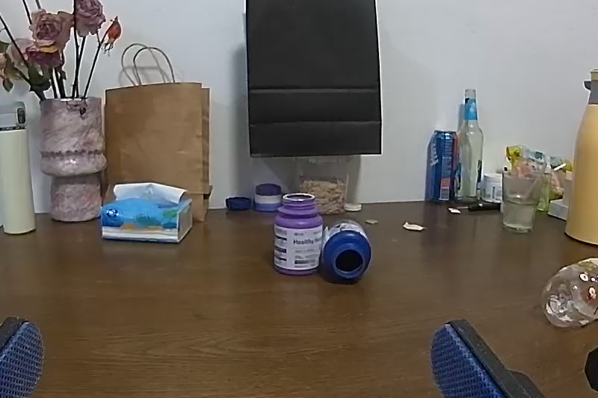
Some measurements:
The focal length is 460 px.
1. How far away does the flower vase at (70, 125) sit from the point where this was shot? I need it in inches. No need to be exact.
32
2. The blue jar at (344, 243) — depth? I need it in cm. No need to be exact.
55
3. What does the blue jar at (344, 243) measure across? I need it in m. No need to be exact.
0.06
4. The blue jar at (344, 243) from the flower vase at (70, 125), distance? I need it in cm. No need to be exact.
54
